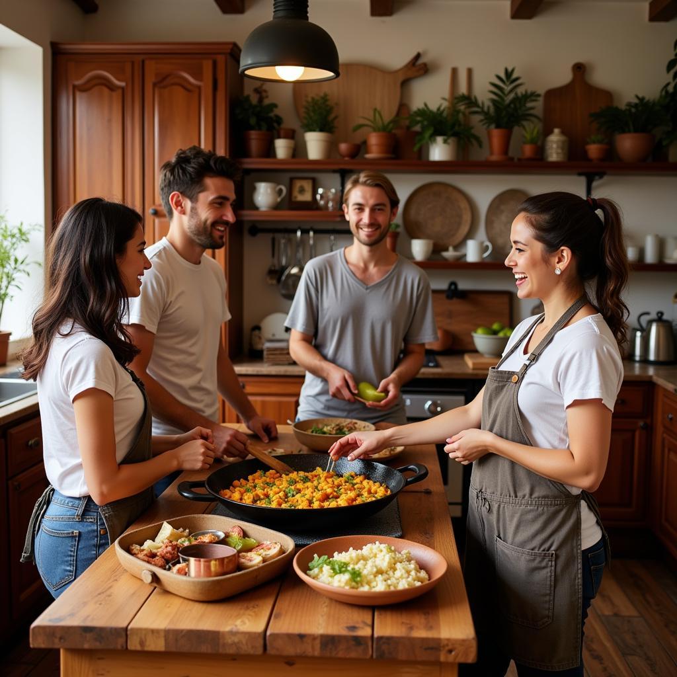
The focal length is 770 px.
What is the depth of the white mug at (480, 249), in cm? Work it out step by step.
Edge pixels: (465, 250), (492, 250)
Real span ≈ 15.5 cm
Span in the image = 492 − 465 = 27 px
Distance from the camera = focal length × real span / span in the image = 770 × 15.5 / 27 = 442.0 cm
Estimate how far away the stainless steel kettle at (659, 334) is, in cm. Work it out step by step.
Edge pixels: (661, 311), (661, 364)
Real span ≈ 28.6 cm
Span in the image = 364 − 311 = 53 px
Distance from the camera = focal length × real span / span in the image = 770 × 28.6 / 53 = 415.5 cm
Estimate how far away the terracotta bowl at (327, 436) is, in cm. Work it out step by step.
Edge pixels: (291, 428), (374, 428)
Real span ≈ 24.5 cm
Span in the image = 374 − 291 = 83 px
Distance from the camera = focal length × real span / span in the image = 770 × 24.5 / 83 = 227.3 cm
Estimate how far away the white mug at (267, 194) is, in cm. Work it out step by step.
Edge pixels: (252, 195), (285, 195)
Real span ≈ 18.8 cm
Span in the image = 285 − 252 = 33 px
Distance from the camera = focal length × real span / span in the image = 770 × 18.8 / 33 = 438.7 cm
